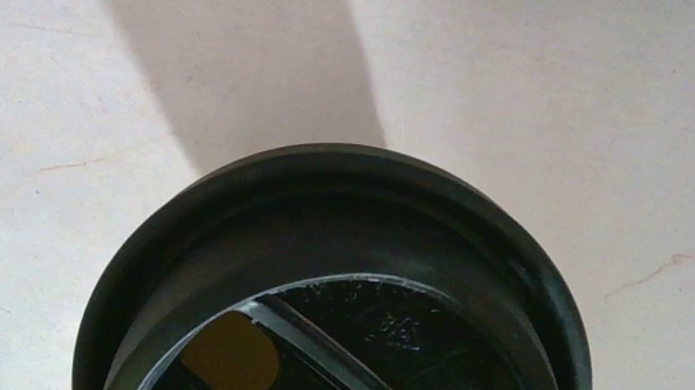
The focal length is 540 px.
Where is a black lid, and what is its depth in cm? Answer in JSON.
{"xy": [327, 352], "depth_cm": 8.1}
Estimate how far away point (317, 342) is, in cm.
8.1
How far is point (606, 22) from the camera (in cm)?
17.7
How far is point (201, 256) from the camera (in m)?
0.085
